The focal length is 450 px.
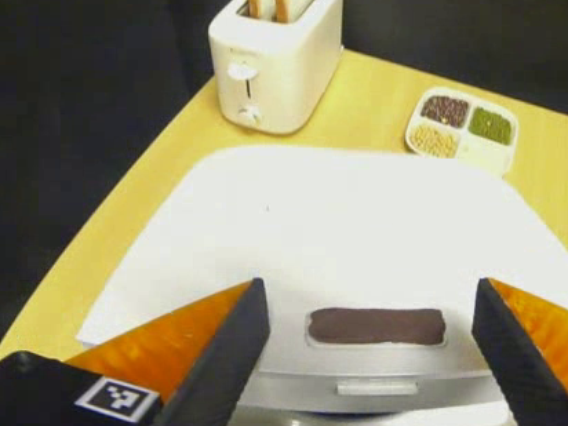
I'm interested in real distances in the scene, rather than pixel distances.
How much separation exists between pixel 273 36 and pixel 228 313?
1.215 ft

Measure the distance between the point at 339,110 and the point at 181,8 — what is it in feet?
1.393

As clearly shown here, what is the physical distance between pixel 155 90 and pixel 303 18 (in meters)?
0.503

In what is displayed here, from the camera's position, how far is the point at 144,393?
0.308 ft

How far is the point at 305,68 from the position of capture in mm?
468

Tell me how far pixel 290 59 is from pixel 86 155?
566mm

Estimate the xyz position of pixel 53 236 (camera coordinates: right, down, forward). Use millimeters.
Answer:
(-509, 87, 877)

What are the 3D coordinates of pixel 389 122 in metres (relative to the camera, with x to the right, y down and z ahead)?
(0.138, -0.135, 0.554)

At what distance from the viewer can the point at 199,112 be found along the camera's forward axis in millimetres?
569

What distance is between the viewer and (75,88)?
70.2 cm

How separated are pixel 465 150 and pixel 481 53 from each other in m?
0.273

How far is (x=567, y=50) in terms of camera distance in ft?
1.834

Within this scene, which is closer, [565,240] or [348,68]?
[565,240]

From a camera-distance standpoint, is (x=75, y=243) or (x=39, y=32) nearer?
(x=75, y=243)

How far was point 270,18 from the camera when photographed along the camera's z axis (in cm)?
45.9

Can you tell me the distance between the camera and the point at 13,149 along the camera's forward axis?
677 millimetres

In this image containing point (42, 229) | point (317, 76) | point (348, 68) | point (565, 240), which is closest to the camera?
point (565, 240)

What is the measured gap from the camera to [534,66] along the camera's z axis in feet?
2.001

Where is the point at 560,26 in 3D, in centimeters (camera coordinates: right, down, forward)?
(42.7, -31.8, 52.7)

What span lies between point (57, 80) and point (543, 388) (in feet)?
2.593

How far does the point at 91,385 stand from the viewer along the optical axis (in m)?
0.092

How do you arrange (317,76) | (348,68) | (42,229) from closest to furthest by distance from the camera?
(317,76), (348,68), (42,229)
